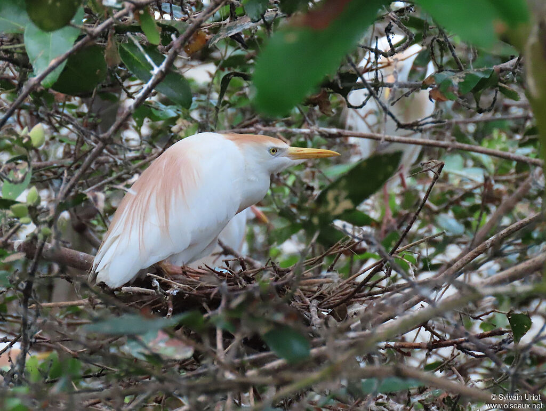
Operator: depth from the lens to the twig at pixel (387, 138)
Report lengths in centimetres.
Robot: Looks like 101 centimetres.
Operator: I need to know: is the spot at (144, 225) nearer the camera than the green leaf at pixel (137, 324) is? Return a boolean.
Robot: false
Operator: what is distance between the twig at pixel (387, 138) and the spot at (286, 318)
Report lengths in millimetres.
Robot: roughly 382 millimetres
